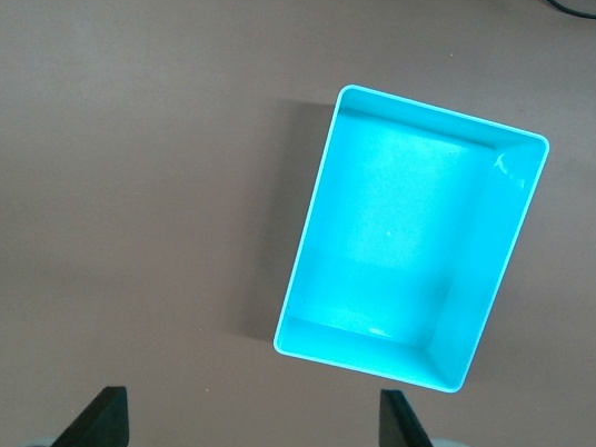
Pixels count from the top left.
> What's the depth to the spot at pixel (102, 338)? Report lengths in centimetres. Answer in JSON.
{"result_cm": 61.4}
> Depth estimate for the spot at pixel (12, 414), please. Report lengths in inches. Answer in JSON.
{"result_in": 24.8}
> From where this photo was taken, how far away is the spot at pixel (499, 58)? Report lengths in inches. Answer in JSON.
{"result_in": 22.1}
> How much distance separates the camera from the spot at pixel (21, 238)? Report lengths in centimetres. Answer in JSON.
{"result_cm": 58.8}
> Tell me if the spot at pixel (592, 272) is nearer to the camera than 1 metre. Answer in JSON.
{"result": true}
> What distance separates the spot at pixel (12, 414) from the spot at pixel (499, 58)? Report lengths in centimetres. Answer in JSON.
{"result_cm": 86.2}
